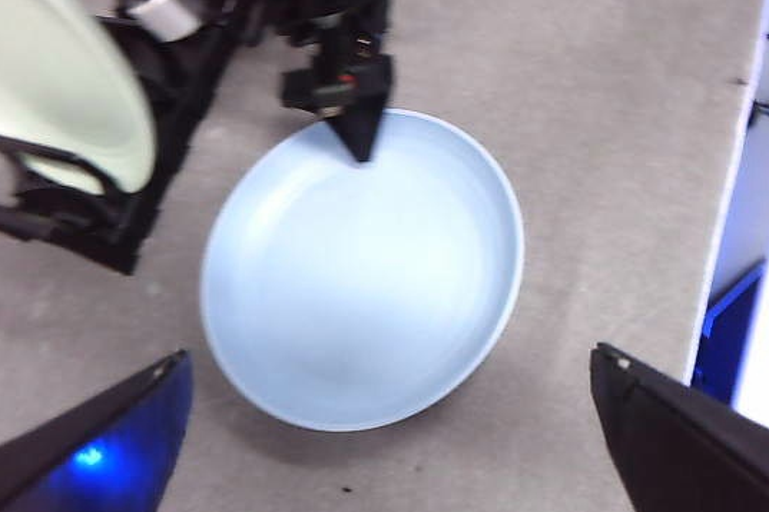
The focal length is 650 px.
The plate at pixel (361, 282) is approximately 0.200 metres in width.
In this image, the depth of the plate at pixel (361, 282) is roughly 0.401 metres.
